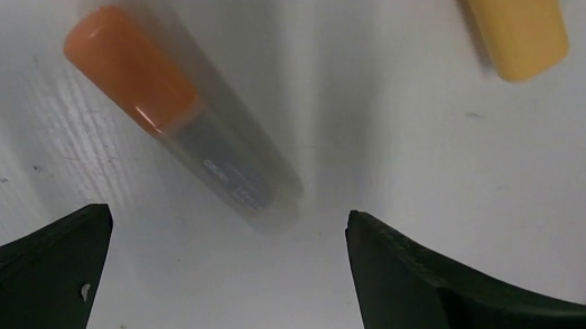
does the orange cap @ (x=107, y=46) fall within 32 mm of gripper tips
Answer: no
